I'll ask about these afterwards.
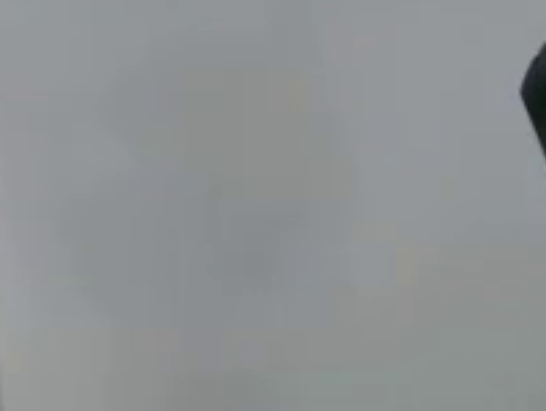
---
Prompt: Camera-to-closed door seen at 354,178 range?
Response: About 0.375m from the camera.

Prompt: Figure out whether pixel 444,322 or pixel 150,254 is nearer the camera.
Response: Should be pixel 150,254.

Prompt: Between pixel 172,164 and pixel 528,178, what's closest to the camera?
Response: Pixel 172,164 is closest.

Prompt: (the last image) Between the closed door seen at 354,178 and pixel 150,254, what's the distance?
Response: Best guess: 0.090m.

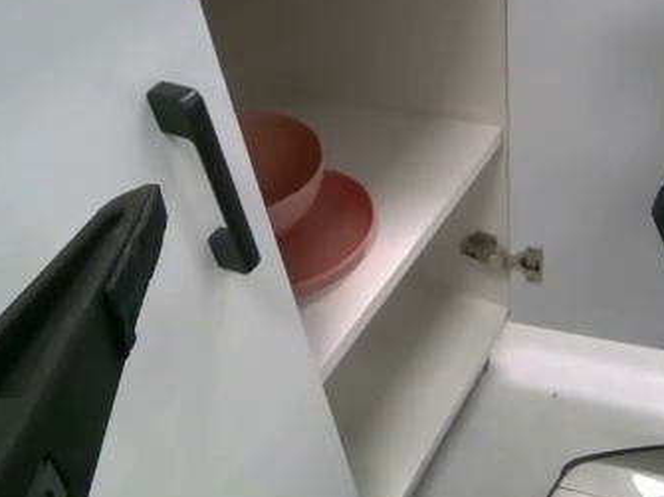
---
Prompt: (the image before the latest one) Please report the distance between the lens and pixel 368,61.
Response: It's about 0.347m away.

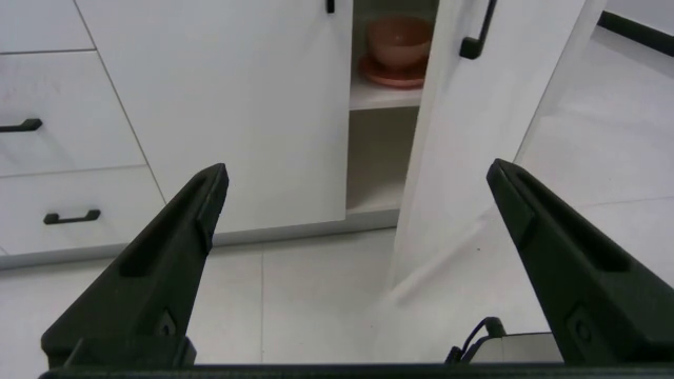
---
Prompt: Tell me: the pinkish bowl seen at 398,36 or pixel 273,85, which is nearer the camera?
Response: Pixel 273,85, it seems.

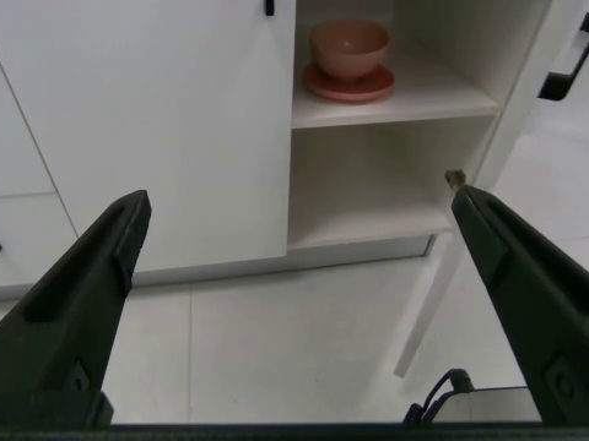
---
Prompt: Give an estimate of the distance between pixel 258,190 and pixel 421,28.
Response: approx 0.570m

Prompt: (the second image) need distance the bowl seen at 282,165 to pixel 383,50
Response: Somewhere around 0.192m.

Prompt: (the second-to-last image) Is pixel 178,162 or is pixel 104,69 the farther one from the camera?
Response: Pixel 178,162 sits farther back.

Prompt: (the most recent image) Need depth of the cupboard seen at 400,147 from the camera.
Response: The depth is 1.074m.

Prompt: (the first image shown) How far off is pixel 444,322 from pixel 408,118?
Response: 0.116m or so.

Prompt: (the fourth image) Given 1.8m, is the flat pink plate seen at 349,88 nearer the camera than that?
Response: Yep.

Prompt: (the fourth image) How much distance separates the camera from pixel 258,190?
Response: Roughly 0.716m from the viewpoint.

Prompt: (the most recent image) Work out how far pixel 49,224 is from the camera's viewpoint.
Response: Close to 0.671m.

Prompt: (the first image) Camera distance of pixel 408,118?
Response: I'd estimate 0.367m.

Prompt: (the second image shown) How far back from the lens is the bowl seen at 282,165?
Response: Close to 0.625m.

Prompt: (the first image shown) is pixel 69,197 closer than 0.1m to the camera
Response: Nope.

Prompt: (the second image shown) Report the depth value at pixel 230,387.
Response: I'd estimate 0.372m.

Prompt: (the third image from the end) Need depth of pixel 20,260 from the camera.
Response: The camera is 0.248m from pixel 20,260.

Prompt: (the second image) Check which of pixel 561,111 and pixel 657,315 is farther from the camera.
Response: pixel 657,315

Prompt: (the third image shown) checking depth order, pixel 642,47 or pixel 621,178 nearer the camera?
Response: Pixel 621,178 sits closer.

